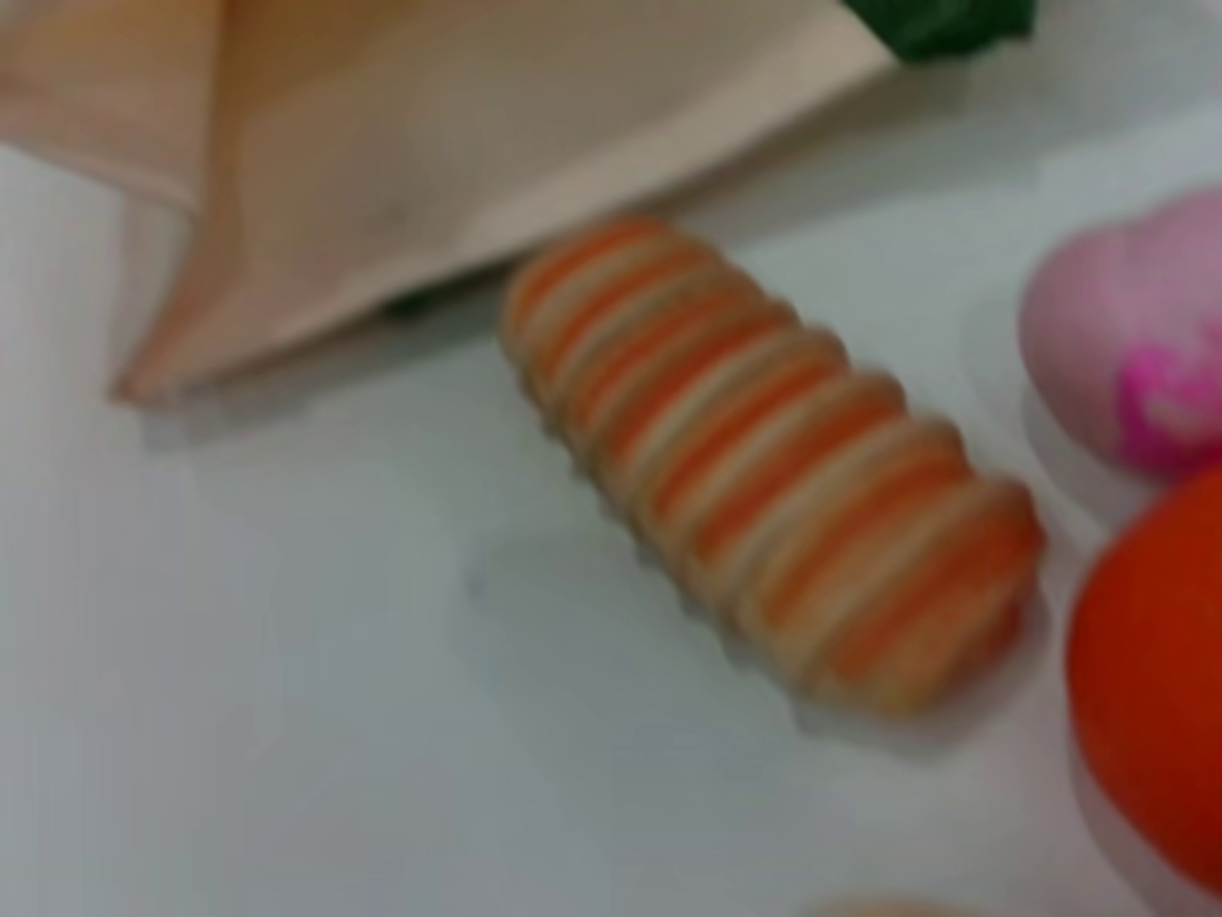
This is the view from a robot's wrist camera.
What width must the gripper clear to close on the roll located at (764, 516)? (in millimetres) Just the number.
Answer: 61
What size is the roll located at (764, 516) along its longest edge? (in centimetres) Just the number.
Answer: 14.3
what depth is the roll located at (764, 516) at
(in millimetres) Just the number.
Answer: 230
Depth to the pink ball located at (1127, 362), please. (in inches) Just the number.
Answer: 9.0
